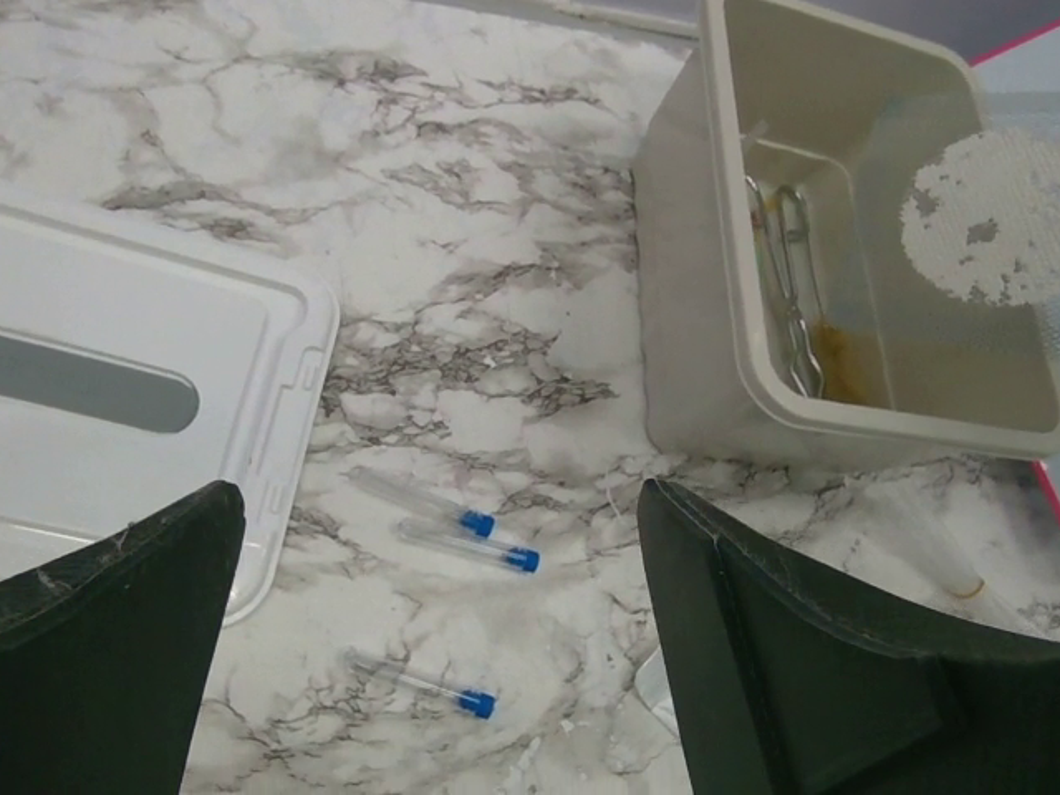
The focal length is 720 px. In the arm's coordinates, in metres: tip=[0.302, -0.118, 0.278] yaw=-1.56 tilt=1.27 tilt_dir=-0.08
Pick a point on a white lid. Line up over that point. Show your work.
White lid: pixel (78, 313)
Spot straight below the gripper: (316, 620)
Gap right in the image ≈ -0.141 m
Gap up in the image ≈ 0.155 m
Image right, in the arm's axes = (cos(yaw), sin(yaw)) = (cos(-1.56), sin(-1.56)) = (0.011, -1.000)
Image up, in the arm's axes = (-sin(yaw), cos(yaw)) = (1.000, 0.011)
Move = gap right × image right + gap up × image up = -0.141 × (0.011, -1.000) + 0.155 × (1.000, 0.011) = (0.153, 0.143) m
Target = tip + move = (0.302, -0.118) + (0.153, 0.143) = (0.455, 0.025) m
Distance to move = √(0.153² + 0.143²) = 0.209 m
Already lined up (within 0.02 m)? 0.209 ≥ 0.02, so no
